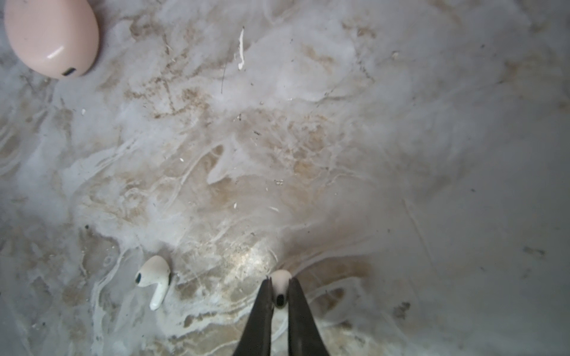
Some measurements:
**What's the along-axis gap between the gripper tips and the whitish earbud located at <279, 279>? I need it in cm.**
0.7 cm

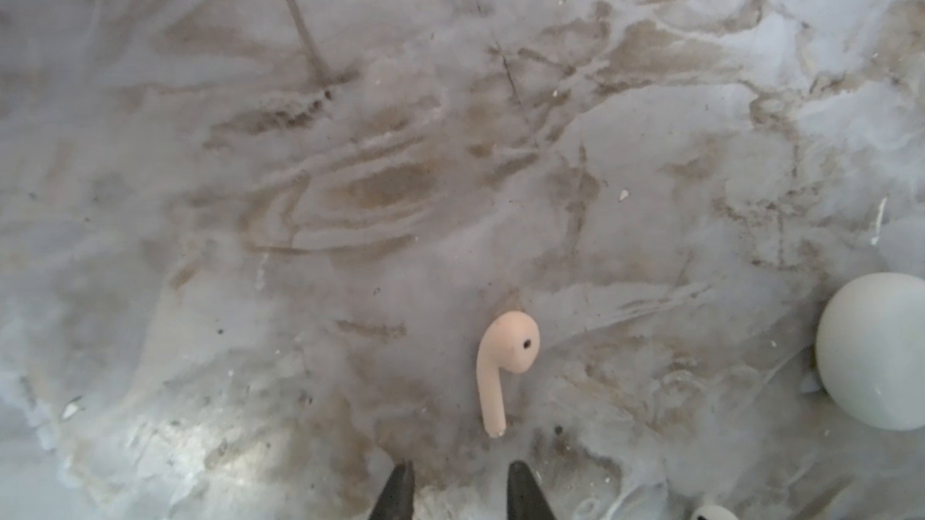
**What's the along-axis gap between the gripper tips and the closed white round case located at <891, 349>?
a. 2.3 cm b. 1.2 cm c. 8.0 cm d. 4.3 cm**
d. 4.3 cm

